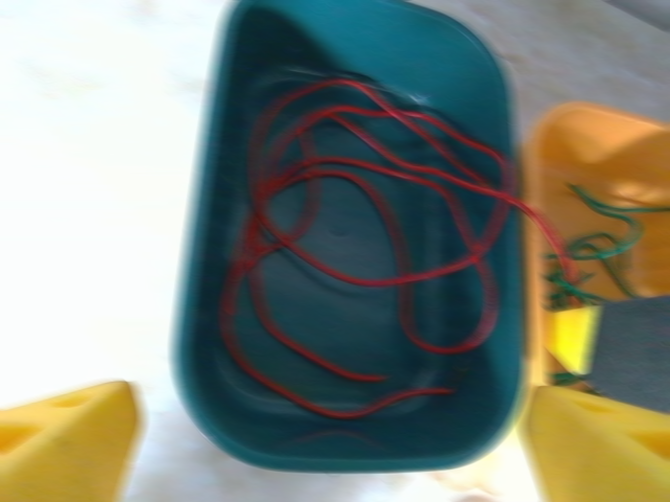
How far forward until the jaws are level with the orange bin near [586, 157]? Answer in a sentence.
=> The approach-axis offset between the TCP and the orange bin near [586, 157] is 23.1 cm.
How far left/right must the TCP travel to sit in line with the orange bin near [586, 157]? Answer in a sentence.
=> For the fingers to line up with the orange bin near [586, 157], the hand should shift 18.6 cm right.
